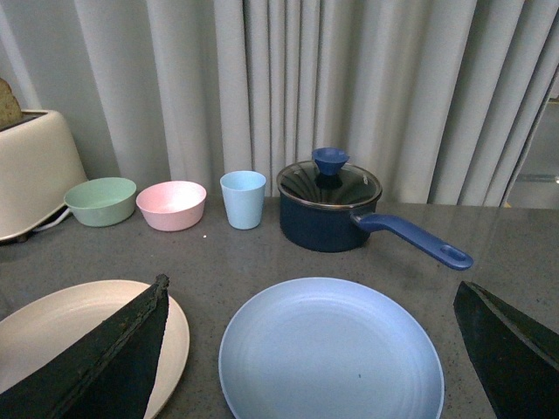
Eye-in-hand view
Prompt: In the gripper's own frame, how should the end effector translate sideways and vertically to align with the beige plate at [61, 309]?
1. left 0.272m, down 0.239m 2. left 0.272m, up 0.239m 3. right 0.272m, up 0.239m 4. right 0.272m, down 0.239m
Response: 1.

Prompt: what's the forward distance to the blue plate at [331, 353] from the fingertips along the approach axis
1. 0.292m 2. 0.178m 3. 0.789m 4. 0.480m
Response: 2.

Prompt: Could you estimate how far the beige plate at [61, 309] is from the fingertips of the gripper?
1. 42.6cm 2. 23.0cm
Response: 1.

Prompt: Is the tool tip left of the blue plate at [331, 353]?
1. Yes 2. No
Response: 1.

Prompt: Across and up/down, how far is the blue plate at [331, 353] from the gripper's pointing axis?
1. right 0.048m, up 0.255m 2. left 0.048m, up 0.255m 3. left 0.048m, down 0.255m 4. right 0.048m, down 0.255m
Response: 4.

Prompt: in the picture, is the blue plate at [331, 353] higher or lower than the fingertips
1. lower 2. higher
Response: 1.

